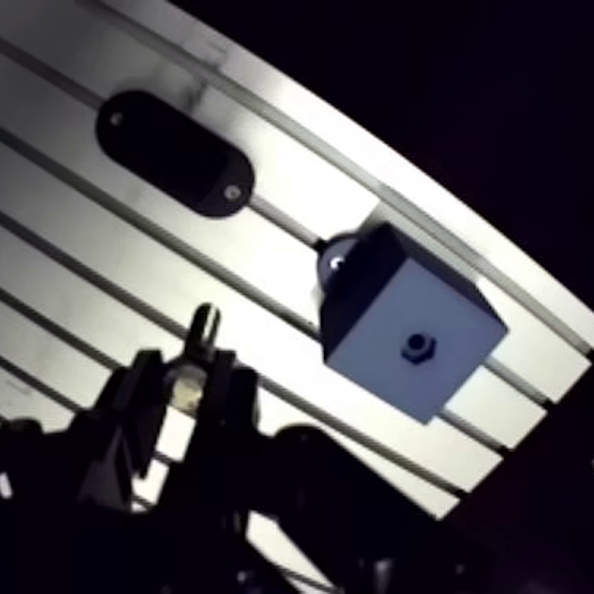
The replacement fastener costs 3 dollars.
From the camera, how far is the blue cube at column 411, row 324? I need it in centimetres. ~31.5 centimetres
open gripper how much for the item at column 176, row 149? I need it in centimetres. ~4.4 centimetres
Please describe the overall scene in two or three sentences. A pale, metallic-looking surface with parallel grooves extends diagonally across the view against a very dark background. A bluish-grey block with a hole in its face and a flat black piece with rounded ends rest upon it. Dark parts of a robotic gripper occupy the foreground.
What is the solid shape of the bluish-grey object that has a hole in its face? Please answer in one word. Cube
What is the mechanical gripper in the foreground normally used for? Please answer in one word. Grasping
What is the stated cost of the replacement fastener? 3 dollars
